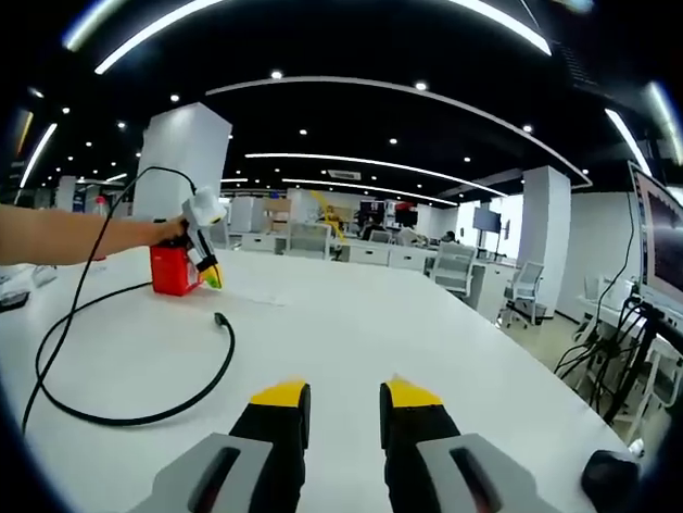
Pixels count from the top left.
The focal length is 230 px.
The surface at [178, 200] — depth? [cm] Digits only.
234.1

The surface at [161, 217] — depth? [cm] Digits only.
233.3

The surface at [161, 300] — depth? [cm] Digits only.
33.9

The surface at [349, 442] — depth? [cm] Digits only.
13.7

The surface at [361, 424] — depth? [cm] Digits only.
15.9

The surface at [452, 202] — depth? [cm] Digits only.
525.1

